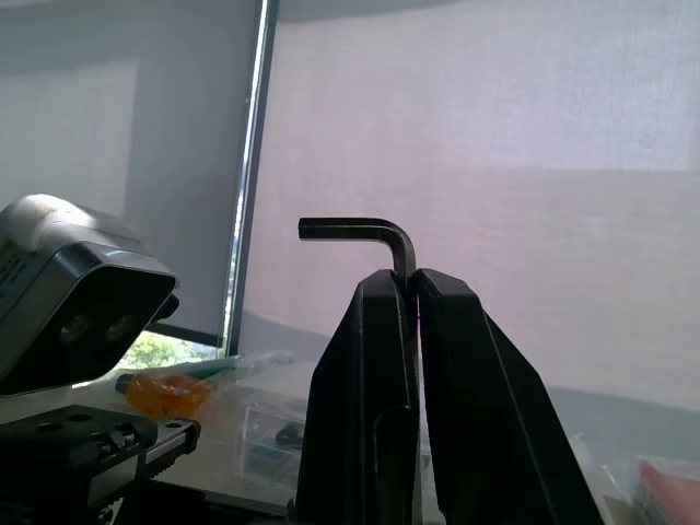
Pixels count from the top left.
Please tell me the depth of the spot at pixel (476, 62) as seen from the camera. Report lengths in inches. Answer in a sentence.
Relative to the camera, the spot at pixel (476, 62) sits at a depth of 27.8 inches.
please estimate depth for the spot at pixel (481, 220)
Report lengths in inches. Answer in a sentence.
The spot at pixel (481, 220) is at a depth of 27.5 inches.
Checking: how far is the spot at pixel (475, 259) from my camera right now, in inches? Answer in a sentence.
Relative to the camera, the spot at pixel (475, 259) sits at a depth of 27.6 inches.
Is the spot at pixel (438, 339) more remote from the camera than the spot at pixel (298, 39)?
no
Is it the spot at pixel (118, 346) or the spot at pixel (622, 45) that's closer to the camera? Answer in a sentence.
Comparing the spot at pixel (118, 346) with the spot at pixel (622, 45), the nearer to the camera is the spot at pixel (118, 346).
